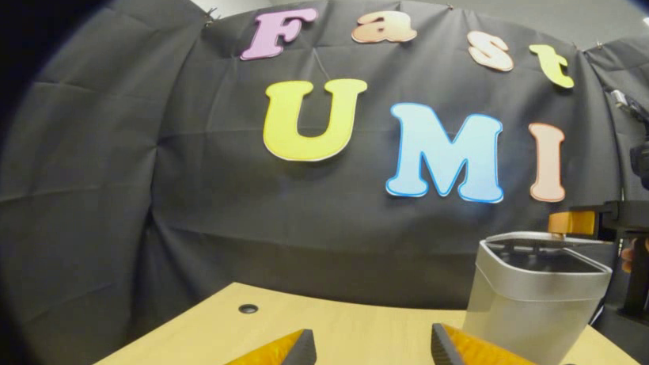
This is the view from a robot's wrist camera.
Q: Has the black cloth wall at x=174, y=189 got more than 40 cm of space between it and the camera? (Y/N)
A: Y
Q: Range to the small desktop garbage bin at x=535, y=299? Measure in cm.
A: 21.8 cm
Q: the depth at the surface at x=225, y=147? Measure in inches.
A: 34.2 in
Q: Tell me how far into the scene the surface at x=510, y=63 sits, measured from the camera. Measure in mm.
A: 667 mm
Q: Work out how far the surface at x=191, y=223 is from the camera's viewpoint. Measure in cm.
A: 87.2 cm
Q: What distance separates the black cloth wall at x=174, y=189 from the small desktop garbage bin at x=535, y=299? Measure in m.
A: 1.150 m
